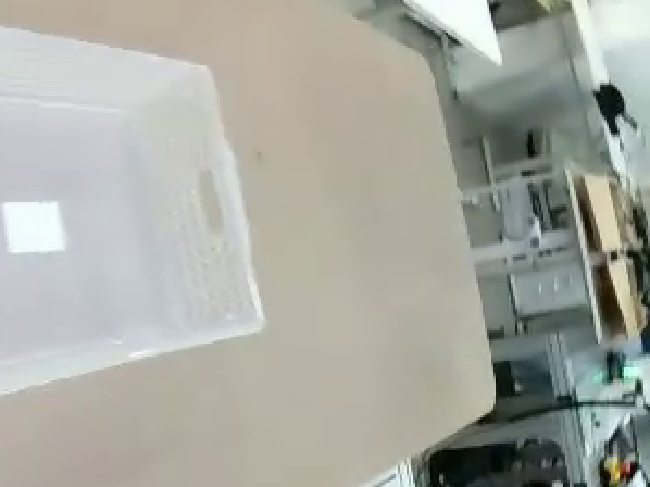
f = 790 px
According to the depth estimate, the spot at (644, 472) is 2.78 m from the camera.
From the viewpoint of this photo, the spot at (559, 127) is 4.69 m away.
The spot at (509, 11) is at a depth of 4.17 m.
